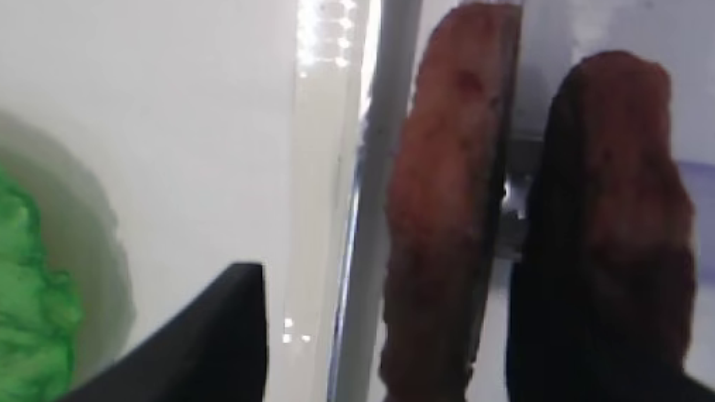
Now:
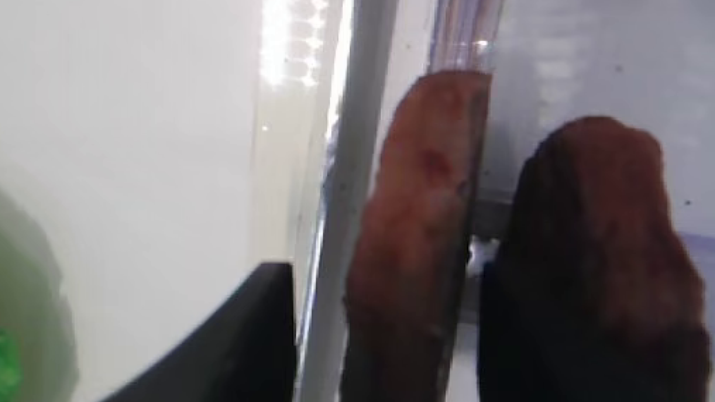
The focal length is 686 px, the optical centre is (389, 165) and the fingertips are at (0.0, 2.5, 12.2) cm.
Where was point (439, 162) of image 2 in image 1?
[471, 81]
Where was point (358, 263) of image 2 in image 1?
[398, 173]
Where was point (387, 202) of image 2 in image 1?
[423, 118]
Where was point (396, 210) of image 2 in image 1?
[433, 125]
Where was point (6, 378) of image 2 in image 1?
[69, 315]
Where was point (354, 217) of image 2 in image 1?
[390, 158]
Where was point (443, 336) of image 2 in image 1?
[478, 238]
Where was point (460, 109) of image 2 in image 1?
[492, 34]
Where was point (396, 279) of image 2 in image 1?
[433, 187]
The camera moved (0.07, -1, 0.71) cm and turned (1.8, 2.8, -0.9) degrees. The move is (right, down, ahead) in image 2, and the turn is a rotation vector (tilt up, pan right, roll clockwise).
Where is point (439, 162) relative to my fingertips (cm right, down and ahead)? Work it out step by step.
Match in image 1: (471, 81)
Lens distortion: small
Corrected for the turn = (471, 81) rotated by (-1.8, -2.8, 0.9) degrees = (438, 104)
Disparity in y = 104 - 162 = -58 px
Pixels from centre = 104 - 165 = -61 px
Depth = (focal length * move down - pixels from centre * move ahead) / disparity = (686 * (-1) - (-61) * 0.71) / (-58) = (-686 - (-43.31)) / (-58) = -642.69 / (-58) = 11.1 cm
Right of the camera = (x - centre x) * depth / focal length = (439 - 389) * 11.1 / 686 = 0.8 cm
Down from the camera = (y - centre y) * depth / focal length = (162 - 165) * 11.1 / 686 = 0.0 cm
From the fingertips = (right, down, depth) - fingertips = (0.8, 0.0, 11.1) - (0.0, 2.5, 12.2) = (0.8, -2.5, -1.1) cm
Between the fingers? no
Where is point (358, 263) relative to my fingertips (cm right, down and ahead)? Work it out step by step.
Match in image 1: (398, 173)
Lens distortion: small
Corrected for the turn = (398, 173) rotated by (-1.8, -2.8, 0.9) degrees = (364, 194)
Disparity in y = 194 - 263 = -69 px
Pixels from centre = 194 - 165 = 29 px
Depth = (focal length * move down - pixels from centre * move ahead) / disparity = (686 * (-1) - 29 * 0.71) / (-69) = (-686 - 20.59) / (-69) = -706.59 / (-69) = 10.2 cm
Right of the camera = (x - centre x) * depth / focal length = (358 - 389) * 10.2 / 686 = -0.5 cm
Down from the camera = (y - centre y) * depth / focal length = (263 - 165) * 10.2 / 686 = 1.5 cm
From the fingertips = (right, down, depth) - fingertips = (-0.5, 1.5, 10.2) - (0.0, 2.5, 12.2) = (-0.5, -1.0, -2.0) cm
Between the fingers? maybe
